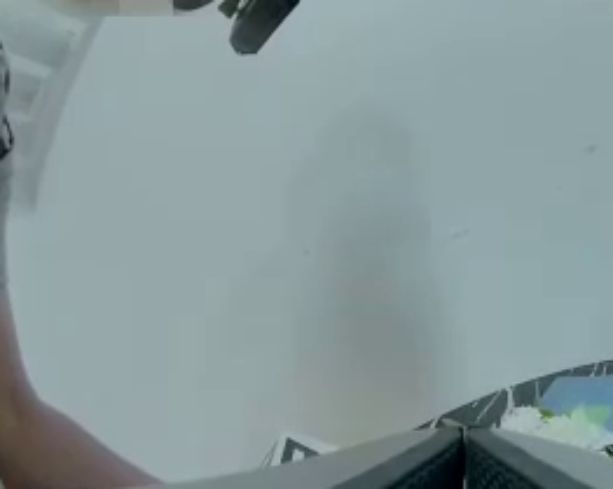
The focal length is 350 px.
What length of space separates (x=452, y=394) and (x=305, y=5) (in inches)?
32.97

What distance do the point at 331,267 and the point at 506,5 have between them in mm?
598

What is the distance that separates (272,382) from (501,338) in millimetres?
485

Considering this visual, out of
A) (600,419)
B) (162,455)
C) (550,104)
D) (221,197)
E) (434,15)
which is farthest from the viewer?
(162,455)

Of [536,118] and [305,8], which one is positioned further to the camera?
[305,8]

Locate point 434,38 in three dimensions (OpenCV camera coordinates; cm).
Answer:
(20.5, -38.6, 57.2)

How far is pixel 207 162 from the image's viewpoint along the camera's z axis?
817 mm

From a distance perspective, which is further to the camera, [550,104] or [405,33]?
[405,33]

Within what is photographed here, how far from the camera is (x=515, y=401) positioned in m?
0.476

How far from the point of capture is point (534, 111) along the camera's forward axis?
1.608ft

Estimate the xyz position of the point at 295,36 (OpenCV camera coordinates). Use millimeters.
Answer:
(-48, -426, 708)

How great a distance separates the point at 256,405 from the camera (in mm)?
793

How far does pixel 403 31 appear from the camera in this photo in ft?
1.965

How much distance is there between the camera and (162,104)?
2.914ft

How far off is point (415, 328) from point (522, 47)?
55.3 centimetres

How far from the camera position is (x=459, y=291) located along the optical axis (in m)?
0.568

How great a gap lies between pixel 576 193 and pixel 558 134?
0.109 metres

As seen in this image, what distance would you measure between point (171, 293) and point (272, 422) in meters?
0.372

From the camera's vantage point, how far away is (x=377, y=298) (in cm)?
64.1

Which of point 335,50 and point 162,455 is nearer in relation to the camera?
point 335,50

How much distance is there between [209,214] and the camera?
0.817 metres

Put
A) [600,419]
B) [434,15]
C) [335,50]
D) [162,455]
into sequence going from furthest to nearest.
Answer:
[162,455], [335,50], [434,15], [600,419]

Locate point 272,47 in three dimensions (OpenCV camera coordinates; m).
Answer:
(-0.095, -0.408, 0.735)
